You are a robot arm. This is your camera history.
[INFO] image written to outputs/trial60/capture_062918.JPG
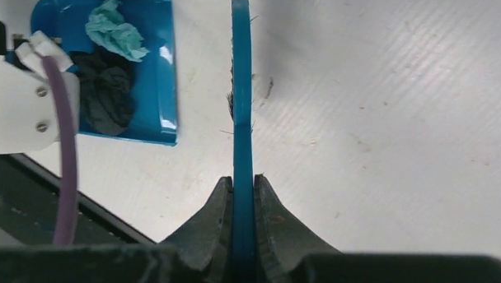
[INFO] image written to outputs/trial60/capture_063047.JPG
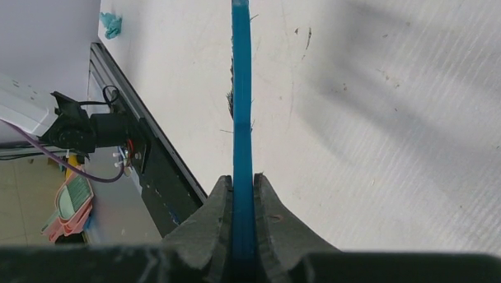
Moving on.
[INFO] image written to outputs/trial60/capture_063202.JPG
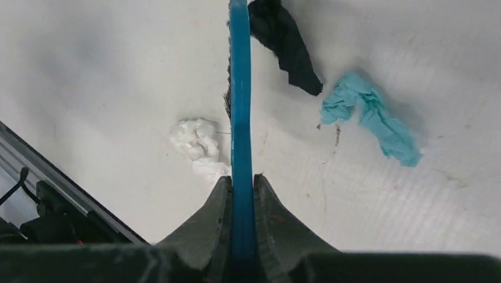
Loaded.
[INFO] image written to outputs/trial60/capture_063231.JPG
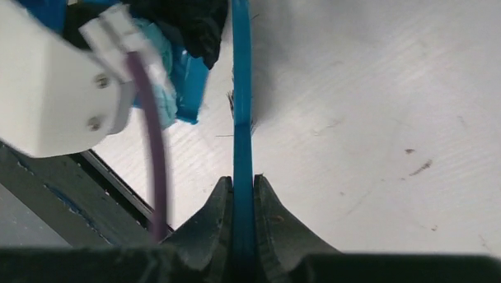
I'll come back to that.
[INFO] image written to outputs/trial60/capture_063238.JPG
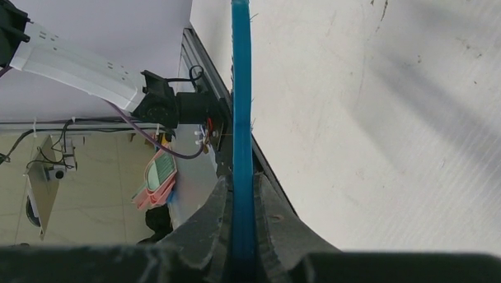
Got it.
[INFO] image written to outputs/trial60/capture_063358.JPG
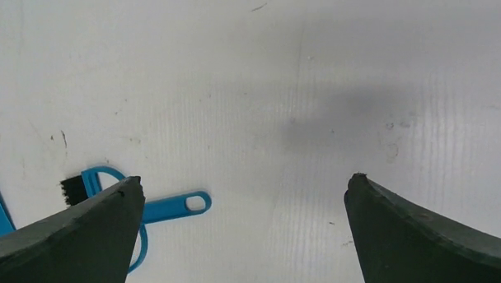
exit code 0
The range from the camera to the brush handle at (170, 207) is 319 mm.
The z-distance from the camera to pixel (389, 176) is 255 mm.
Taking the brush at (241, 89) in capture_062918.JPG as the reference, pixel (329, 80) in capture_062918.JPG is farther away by 136 mm.
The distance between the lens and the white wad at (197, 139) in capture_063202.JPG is 353 mm.
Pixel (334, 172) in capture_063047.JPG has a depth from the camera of 284 mm.
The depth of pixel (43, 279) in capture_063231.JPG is 31 mm.
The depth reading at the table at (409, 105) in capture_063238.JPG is 256 mm.
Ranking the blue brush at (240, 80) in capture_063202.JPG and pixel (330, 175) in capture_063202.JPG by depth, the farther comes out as pixel (330, 175) in capture_063202.JPG.
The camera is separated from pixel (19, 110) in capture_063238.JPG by 892 mm.
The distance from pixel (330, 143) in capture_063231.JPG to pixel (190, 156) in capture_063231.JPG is 116 mm.
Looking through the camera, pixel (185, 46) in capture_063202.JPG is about 336 mm away.
